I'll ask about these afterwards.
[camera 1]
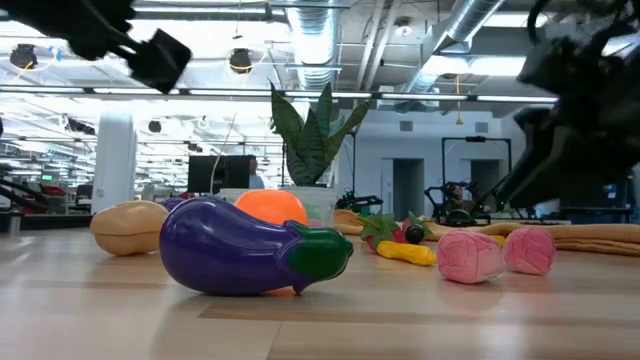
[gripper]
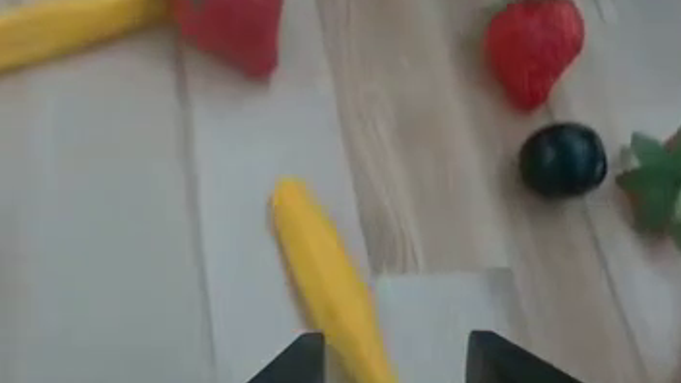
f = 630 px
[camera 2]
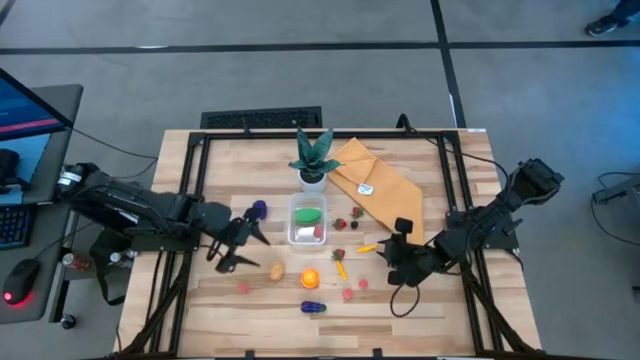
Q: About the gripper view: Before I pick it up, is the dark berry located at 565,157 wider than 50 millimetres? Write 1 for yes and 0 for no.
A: 0
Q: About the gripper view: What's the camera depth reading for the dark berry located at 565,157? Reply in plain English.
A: Its depth is about 184 millimetres.
